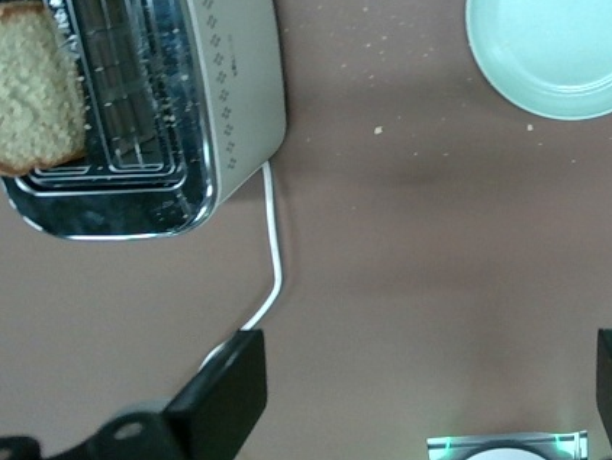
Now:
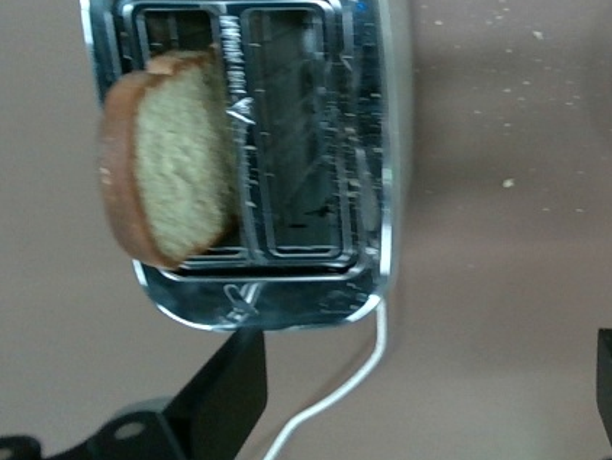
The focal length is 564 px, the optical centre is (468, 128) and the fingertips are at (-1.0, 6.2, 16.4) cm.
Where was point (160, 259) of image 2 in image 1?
[2, 167]
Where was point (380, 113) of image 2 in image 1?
[181, 46]
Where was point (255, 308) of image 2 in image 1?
[104, 218]
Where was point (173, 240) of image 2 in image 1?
[12, 152]
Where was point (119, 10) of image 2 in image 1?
out of view
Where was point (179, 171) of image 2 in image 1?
[15, 96]
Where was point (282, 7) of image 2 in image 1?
out of view
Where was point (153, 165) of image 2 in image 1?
out of view
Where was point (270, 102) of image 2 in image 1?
[108, 45]
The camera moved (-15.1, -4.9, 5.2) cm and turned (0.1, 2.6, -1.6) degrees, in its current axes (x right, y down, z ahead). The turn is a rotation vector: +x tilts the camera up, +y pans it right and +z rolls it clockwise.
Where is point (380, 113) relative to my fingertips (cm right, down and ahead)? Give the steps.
In image 1: (181, 46)
Lens distortion: small
Corrected for the turn = (181, 46) rotated by (-0.1, -2.6, 1.6) degrees = (151, 36)
Shift in x = 151 − 380 = -229 px
Pixels from centre = 151 − 468 = -317 px
Depth = (focal length × move right − pixels from centre × move ahead) / shift = (564 × (-15.1) − (-317) × 5.2) / (-229) = (-8516.4 − (-1648.4)) / (-229) = -6868 / (-229) = 30.0 cm
Right of the camera = (x − centre x) × depth / focal length = (380 − 468) × 30.0 / 564 = -4.7 cm
Down from the camera = (y − centre y) × depth / focal length = (113 − 128) × 30.0 / 564 = -0.8 cm
From the fingertips = (right, down, depth) − fingertips = (-4.7, -0.8, 30.0) − (-1.0, 6.2, 16.4) = (-3.7, -7.0, 13.6) cm
Is that point where the fingertips would close? no
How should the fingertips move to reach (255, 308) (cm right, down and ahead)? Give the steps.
In image 1: (104, 218)
Lens distortion: small
Corrected for the turn = (104, 218) rotated by (-0.1, -2.6, 1.6) degrees = (64, 211)
Shift in x = 64 − 255 = -191 px
Pixels from centre = 64 − 468 = -404 px
Depth = (focal length × move right − pixels from centre × move ahead) / shift = (564 × (-15.1) − (-404) × 5.2) / (-191) = (-8516.4 − (-2100.8)) / (-191) = -6415.6 / (-191) = 33.6 cm
Right of the camera = (x − centre x) × depth / focal length = (255 − 468) × 33.6 / 564 = -12.7 cm
Down from the camera = (y − centre y) × depth / focal length = (308 − 128) × 33.6 / 564 = 10.7 cm
From the fingertips = (right, down, depth) − fingertips = (-12.7, 10.7, 33.6) − (-1.0, 6.2, 16.4) = (-11.7, 4.5, 17.2) cm
Is that point where the fingertips would close? no
